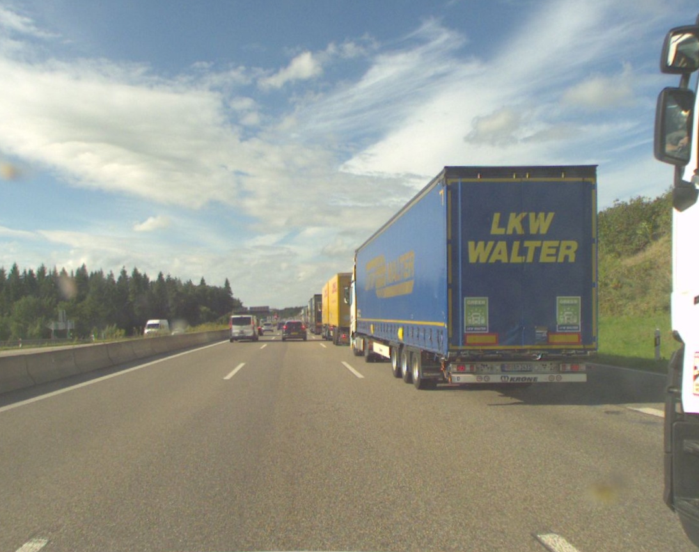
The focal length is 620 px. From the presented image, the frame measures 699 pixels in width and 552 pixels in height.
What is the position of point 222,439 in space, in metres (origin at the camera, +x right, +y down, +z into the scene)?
(-1.66, 2.09, 7.74)

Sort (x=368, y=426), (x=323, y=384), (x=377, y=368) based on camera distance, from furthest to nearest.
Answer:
(x=377, y=368) > (x=323, y=384) > (x=368, y=426)

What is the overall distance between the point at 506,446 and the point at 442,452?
863 mm

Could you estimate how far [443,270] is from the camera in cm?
1079

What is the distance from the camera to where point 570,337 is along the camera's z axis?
10.8 meters

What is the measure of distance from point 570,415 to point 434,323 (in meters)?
2.64

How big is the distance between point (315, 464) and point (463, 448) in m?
1.82

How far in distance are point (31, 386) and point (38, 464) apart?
9554 mm

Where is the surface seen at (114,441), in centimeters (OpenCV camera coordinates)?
(-306, 211, 760)

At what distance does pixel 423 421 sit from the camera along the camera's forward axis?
909 cm

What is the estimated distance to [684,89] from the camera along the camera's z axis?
3.83m

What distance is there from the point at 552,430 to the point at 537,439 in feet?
2.27

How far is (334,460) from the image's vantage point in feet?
21.6

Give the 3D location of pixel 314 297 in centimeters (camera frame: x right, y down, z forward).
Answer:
(-364, 210, 6004)

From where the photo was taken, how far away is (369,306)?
2053 centimetres

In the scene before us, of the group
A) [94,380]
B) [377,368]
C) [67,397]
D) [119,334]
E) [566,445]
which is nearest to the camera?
[566,445]

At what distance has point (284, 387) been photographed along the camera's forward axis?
542 inches

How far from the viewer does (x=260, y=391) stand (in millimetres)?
13035

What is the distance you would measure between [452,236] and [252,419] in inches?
176

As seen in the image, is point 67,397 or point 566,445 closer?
point 566,445

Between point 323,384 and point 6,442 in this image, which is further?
point 323,384

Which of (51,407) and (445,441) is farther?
(51,407)

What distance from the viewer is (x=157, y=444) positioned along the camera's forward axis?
24.4 feet
